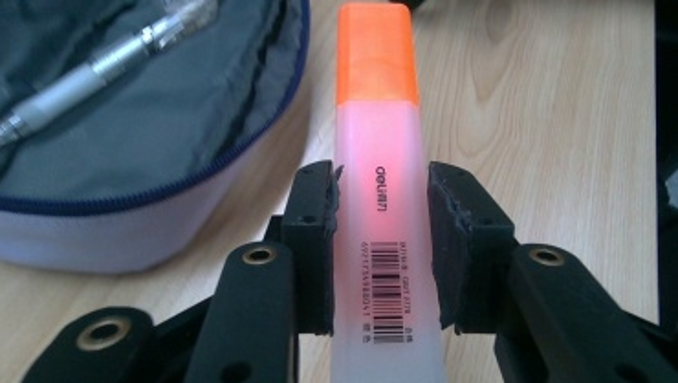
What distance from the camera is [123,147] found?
19.0cm

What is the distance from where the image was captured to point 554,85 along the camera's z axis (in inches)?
9.35

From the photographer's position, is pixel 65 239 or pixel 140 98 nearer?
pixel 65 239

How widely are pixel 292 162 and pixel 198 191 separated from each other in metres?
0.059

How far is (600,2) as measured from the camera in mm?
283

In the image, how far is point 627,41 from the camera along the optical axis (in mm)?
262

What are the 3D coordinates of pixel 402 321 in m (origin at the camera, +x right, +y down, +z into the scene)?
(0.014, 0.029, 0.088)

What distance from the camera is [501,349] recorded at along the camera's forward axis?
0.079 meters

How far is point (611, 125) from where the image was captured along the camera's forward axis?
0.730 ft

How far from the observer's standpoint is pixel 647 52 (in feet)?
0.845

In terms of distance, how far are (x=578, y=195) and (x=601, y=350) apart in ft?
0.560

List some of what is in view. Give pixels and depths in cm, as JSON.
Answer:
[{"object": "translucent orange-capped highlighter", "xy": [380, 165], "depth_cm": 11.2}]

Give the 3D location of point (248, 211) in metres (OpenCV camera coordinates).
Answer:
(-0.042, 0.009, 0.186)

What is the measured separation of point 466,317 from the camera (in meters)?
0.083

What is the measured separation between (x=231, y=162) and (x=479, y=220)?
106 mm

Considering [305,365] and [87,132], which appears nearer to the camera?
[305,365]

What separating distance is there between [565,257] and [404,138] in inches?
2.28

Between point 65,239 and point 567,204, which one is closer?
point 65,239
